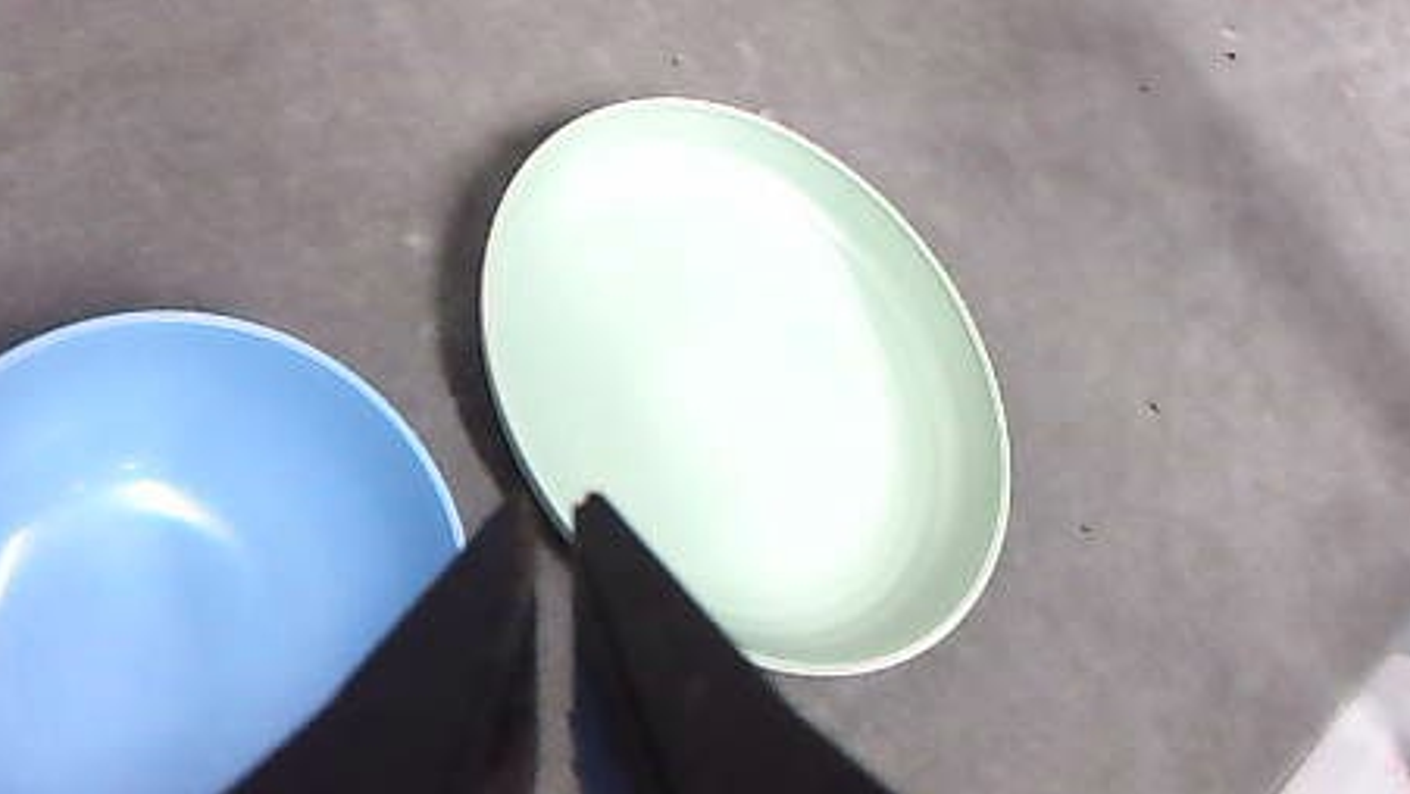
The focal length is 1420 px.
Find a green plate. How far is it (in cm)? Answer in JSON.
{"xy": [733, 351], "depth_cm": 48.2}
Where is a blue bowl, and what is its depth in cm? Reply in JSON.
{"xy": [135, 548], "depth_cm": 35.9}
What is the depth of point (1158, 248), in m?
0.632
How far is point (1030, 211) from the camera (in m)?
0.604
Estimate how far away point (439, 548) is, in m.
0.355
